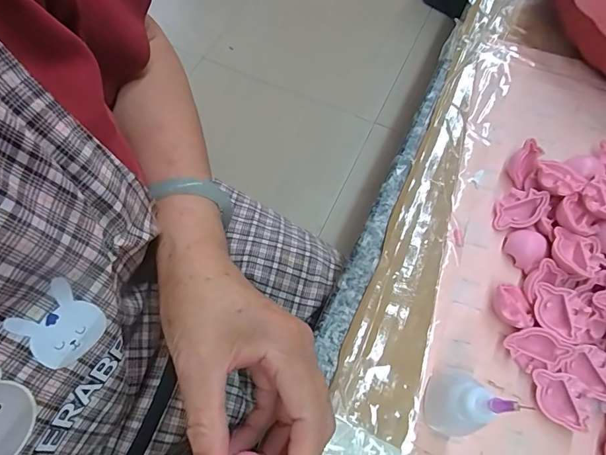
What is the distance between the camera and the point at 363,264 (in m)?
0.30

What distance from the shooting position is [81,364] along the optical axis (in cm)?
19.1

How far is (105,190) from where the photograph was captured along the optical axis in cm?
19.3

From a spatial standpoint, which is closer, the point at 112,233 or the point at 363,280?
the point at 112,233

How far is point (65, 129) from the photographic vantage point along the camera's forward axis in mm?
181

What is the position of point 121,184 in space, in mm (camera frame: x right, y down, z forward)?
(-94, -22, 205)

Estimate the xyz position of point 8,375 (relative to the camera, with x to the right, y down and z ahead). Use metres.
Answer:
(-0.128, 0.064, 0.170)

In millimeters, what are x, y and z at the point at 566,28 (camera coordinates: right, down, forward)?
(226, -171, 351)

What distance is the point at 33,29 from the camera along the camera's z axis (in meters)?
0.17

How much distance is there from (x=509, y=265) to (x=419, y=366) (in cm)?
9.8

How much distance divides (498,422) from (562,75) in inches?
11.65

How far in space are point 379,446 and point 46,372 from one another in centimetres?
18.8

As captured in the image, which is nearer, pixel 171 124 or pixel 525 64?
pixel 171 124

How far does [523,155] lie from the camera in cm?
30.6

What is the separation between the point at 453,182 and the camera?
31.7 cm

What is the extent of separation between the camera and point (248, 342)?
0.657 feet

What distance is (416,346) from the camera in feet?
0.88

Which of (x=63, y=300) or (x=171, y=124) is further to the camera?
(x=171, y=124)

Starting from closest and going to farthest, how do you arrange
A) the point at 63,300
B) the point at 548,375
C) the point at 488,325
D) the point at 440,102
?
the point at 63,300, the point at 548,375, the point at 488,325, the point at 440,102

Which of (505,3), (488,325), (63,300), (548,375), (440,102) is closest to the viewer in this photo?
(63,300)

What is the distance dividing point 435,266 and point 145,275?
201mm

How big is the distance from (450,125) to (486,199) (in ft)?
0.23

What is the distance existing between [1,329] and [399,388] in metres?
0.22
